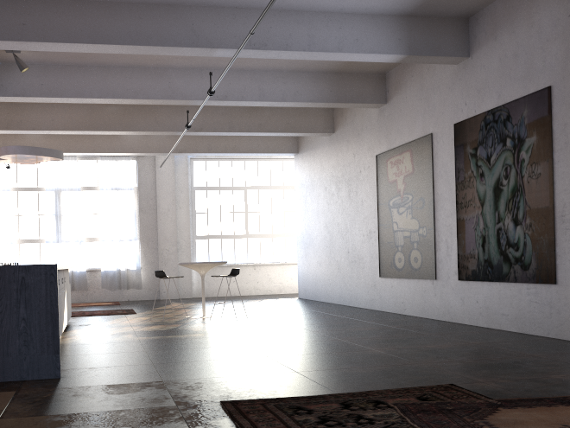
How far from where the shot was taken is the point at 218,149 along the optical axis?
58.9ft

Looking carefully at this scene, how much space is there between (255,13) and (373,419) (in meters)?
6.32

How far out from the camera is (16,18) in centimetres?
872

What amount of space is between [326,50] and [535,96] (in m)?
2.58

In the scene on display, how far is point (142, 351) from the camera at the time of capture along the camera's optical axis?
8.14 metres

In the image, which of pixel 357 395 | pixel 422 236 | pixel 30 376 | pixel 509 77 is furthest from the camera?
pixel 422 236

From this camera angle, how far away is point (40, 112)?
1432 centimetres

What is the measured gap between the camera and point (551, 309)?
822 centimetres

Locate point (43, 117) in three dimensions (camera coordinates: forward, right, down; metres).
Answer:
(14.32, -4.47, -1.78)

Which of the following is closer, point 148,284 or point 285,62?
point 285,62

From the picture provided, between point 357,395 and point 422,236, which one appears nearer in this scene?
point 357,395

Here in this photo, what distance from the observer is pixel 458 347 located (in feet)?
25.0

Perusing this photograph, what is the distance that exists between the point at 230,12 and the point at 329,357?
446 cm

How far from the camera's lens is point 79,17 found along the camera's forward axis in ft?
29.2

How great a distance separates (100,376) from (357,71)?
779cm

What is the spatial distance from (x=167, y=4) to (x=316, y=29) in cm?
182

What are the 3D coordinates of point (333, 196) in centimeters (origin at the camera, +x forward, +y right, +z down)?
(1575, 100, -35)

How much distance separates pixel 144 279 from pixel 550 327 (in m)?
13.5

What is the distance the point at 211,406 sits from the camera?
4.86 m

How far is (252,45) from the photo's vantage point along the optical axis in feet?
30.7

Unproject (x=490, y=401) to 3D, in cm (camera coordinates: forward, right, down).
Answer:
(466, 127, 116)

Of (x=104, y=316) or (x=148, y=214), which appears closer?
(x=104, y=316)

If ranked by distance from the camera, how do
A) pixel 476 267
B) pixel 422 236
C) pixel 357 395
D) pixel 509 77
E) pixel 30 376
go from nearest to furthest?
pixel 357 395, pixel 30 376, pixel 509 77, pixel 476 267, pixel 422 236
